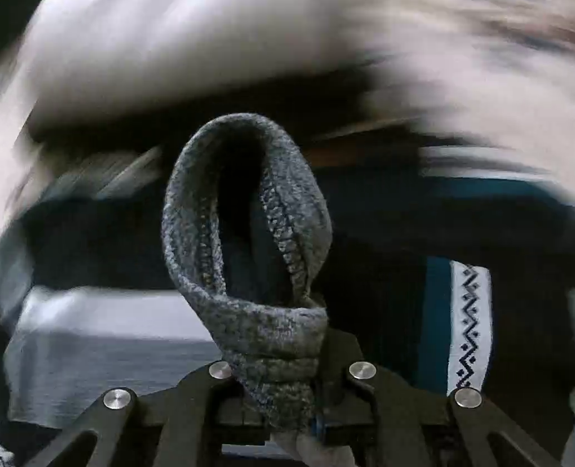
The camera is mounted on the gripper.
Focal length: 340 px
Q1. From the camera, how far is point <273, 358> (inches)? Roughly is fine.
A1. 3 inches

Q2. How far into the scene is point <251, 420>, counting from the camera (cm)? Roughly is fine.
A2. 7 centimetres

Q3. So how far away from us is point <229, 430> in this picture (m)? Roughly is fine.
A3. 0.07 metres

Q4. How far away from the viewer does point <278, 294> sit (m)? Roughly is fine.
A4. 0.08 metres

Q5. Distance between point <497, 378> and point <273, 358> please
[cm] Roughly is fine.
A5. 8 centimetres

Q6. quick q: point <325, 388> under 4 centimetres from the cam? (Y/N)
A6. N

